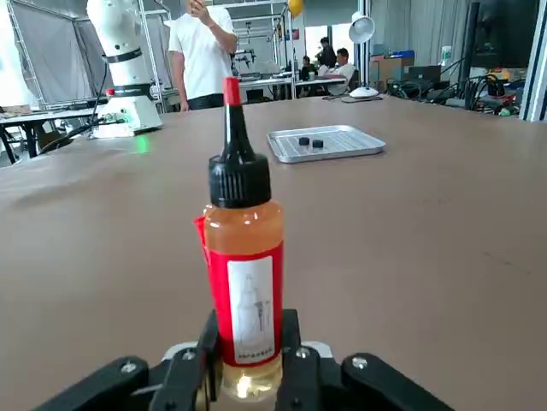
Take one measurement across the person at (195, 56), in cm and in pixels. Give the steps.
Physical size ≈ 45.5 cm
Edges: (169, 56), (230, 56)
Apparent size = 230 - 169 = 61 px
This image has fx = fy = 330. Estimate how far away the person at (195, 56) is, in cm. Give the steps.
Depth = focal length · physical size / apparent size = 330 · 45.5 / 61 = 246.1 cm
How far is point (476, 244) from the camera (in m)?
0.277
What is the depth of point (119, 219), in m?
0.400
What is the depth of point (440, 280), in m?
0.238
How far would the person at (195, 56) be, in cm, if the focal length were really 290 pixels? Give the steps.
Depth = focal length · physical size / apparent size = 290 · 45.5 / 61 = 216.3 cm
